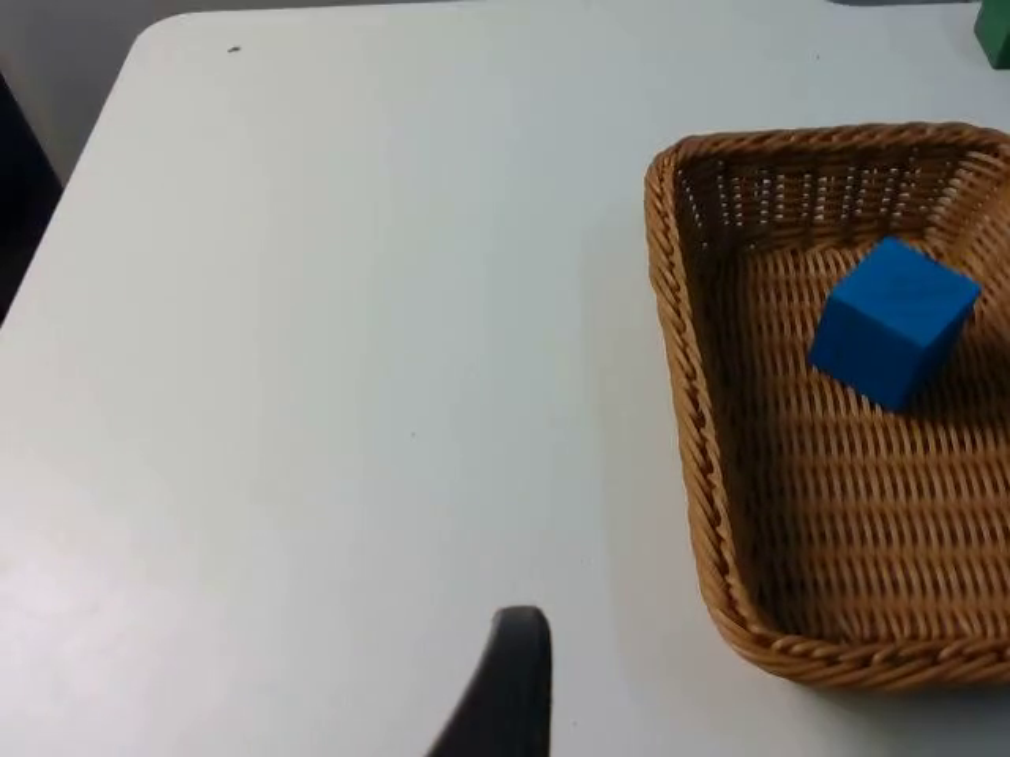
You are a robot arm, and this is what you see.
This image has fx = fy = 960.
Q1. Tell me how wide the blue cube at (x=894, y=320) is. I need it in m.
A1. That'd be about 0.063m.

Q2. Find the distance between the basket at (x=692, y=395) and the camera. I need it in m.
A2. About 0.413m.

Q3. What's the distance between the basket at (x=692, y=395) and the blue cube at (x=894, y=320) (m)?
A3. It comes to 0.099m.

